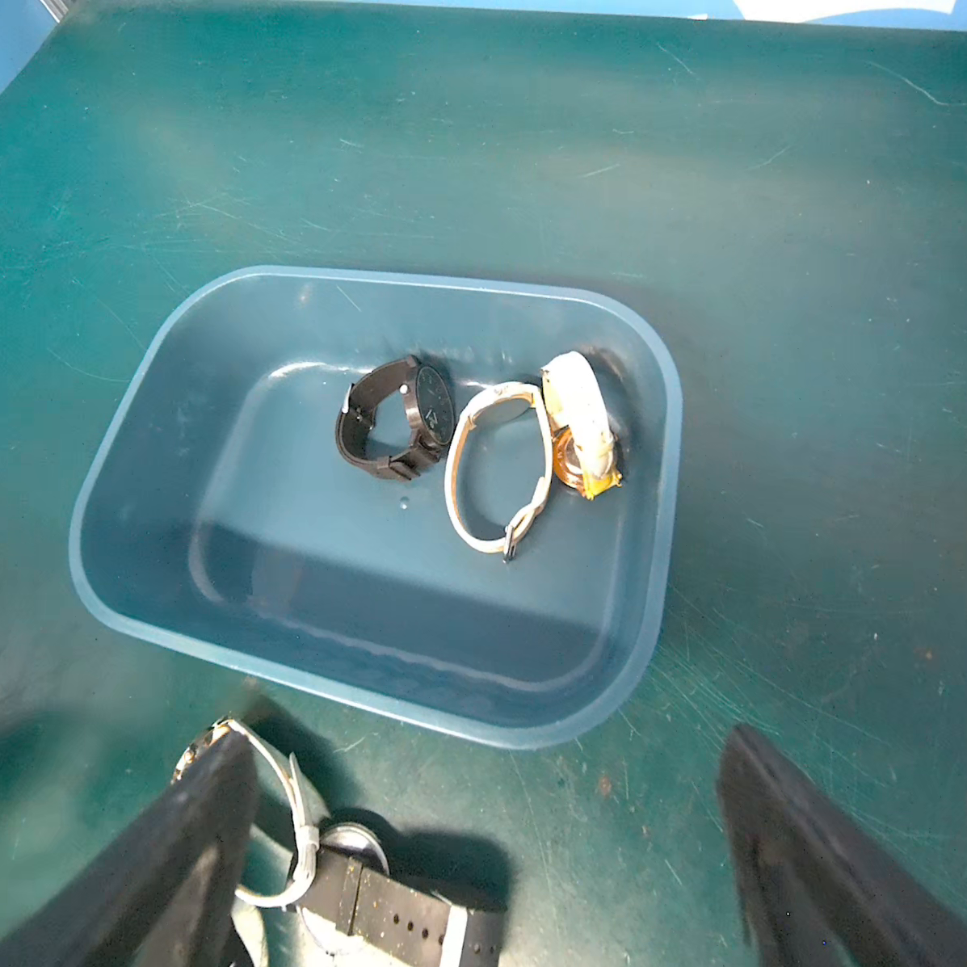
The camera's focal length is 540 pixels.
Query: left or right for the black-strapped watch located at (411, 378)
A) left
B) right
Result: A
Query: Is the blue-grey storage box located at (255, 557) less than 420 mm from the gripper's fingertips?
A) Yes
B) No
Result: A
Query: To aim straight at the black-strapped watch located at (411, 378), how far up or down in the end effector's frame should the gripper travel (millimetres)?
Result: Up: 9 mm
Query: Along the gripper's pointing direction, would the black-strapped watch located at (411, 378) lie beyond a 500 mm advance?
A) No
B) Yes
Result: A
